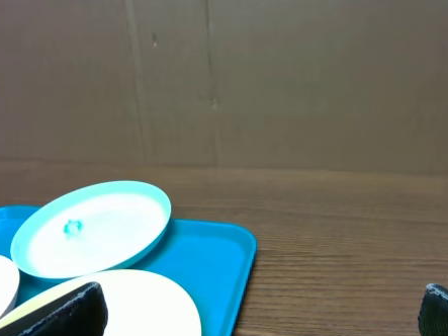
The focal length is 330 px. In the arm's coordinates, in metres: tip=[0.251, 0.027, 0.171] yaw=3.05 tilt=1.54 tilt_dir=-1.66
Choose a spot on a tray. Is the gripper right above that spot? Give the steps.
Tray: pixel (201, 256)
Going straight down, the gripper lands: below the picture
Gap right in the picture ≈ -0.077 m
Gap up in the picture ≈ 0.240 m
Picture right, in the arm's axes = (cos(yaw), sin(yaw)) = (cos(3.05), sin(3.05)) = (-0.996, 0.091)
Picture up, in the arm's axes = (-sin(yaw), cos(yaw)) = (-0.091, -0.996)
Move = gap right * picture right + gap up * picture up = -0.077 * (-0.996, 0.091) + 0.240 * (-0.091, -0.996) = (0.055, -0.246) m
Goal = tip + move = (0.251, 0.027) + (0.055, -0.246) = (0.306, -0.219) m
Length of the move = sqrt(0.055^2 + (-0.246)^2) = 0.252 m
Lined up (within 0.02 m)? 0.252 >= 0.02, so no
